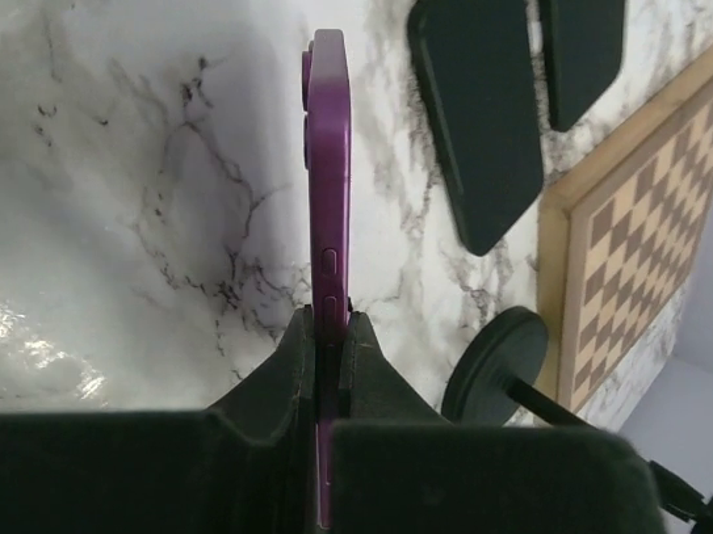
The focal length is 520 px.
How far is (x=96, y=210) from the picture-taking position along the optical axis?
0.154 metres

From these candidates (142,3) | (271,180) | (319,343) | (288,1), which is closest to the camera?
(319,343)

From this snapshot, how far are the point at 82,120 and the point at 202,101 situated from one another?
0.119ft

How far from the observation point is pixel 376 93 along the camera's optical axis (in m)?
0.207

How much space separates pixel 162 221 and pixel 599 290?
359 millimetres

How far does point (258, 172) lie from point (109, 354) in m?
0.082

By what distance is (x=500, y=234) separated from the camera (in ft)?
1.001

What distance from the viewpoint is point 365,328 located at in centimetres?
12.7

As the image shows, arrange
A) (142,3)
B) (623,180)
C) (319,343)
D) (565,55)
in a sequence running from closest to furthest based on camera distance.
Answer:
(319,343) → (142,3) → (565,55) → (623,180)

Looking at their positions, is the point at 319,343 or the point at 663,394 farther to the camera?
the point at 663,394

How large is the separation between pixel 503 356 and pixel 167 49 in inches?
11.40

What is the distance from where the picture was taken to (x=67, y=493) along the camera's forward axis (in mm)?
31

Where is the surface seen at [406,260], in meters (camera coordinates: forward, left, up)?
(0.267, -0.026, 0.003)

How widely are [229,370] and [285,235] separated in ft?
0.204

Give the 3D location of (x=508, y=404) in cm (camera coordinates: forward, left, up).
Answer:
(39.0, -11.5, -10.4)

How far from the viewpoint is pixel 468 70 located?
22.9cm

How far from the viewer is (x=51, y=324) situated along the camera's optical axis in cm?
15.9

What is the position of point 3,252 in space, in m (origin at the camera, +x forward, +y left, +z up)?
(0.142, 0.098, 0.004)

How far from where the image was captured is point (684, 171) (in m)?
0.437

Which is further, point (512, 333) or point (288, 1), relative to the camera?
point (512, 333)

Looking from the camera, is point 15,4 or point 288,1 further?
point 288,1

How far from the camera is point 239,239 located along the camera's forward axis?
19.2cm

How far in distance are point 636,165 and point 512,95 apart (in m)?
0.157
